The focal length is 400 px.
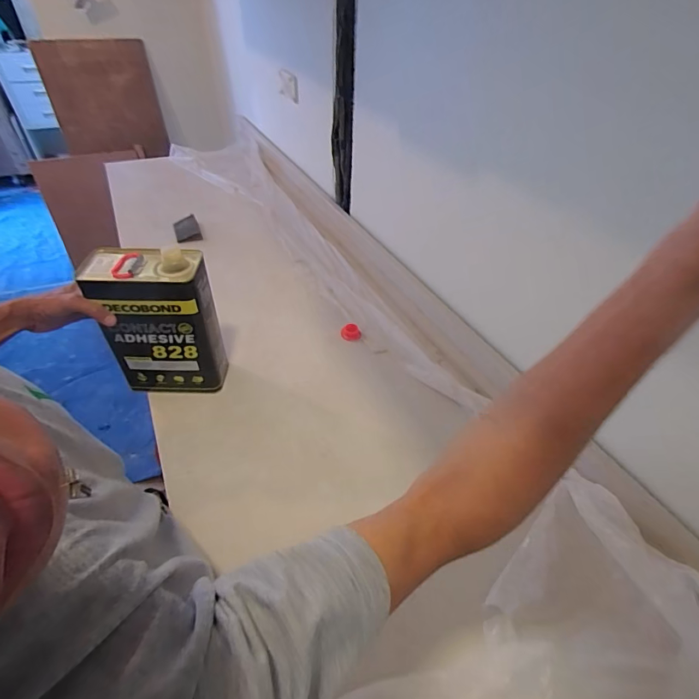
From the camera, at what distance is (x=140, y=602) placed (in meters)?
0.201

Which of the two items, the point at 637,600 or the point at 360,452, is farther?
the point at 360,452

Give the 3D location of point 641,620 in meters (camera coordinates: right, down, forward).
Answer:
(0.345, 0.319, 0.477)

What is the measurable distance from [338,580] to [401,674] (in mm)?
307

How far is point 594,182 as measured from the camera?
2.607 feet

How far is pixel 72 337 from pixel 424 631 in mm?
2404

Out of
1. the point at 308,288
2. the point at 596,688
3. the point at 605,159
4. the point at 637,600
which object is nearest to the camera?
the point at 596,688

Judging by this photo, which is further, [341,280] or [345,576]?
[341,280]

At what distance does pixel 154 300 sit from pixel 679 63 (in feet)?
2.897

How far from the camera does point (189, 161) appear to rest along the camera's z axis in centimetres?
156.3

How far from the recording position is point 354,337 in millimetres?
859

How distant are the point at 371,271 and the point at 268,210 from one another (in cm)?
48.0

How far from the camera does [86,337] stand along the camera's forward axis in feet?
7.340

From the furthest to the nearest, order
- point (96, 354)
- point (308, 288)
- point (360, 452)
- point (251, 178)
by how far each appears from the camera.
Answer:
point (96, 354)
point (251, 178)
point (308, 288)
point (360, 452)

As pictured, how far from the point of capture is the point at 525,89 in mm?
734

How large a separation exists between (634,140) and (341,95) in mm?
618

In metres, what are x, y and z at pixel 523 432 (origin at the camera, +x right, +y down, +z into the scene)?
(0.115, 0.055, 0.267)

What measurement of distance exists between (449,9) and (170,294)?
65.6 centimetres

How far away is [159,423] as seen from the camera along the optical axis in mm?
706

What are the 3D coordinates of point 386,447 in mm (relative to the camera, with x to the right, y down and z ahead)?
(63, 164, 677)

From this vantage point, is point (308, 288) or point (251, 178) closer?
point (308, 288)

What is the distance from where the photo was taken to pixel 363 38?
2.781ft

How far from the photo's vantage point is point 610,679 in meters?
0.412
